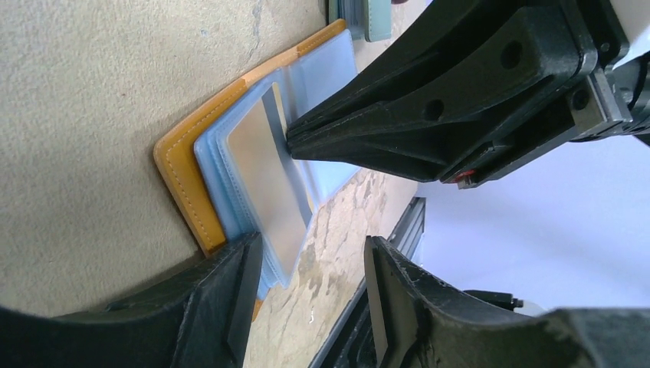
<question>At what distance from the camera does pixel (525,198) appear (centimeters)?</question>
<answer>About 57.2 cm from the camera.</answer>
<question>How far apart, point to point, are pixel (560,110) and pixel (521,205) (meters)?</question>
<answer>Somewhere around 0.538 m.</answer>
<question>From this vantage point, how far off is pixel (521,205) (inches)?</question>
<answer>Estimated at 22.8 in.</answer>
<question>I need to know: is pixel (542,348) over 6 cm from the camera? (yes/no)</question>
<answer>no</answer>
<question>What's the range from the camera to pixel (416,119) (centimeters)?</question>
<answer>12.9 cm, roughly.</answer>
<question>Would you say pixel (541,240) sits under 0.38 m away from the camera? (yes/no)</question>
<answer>no</answer>
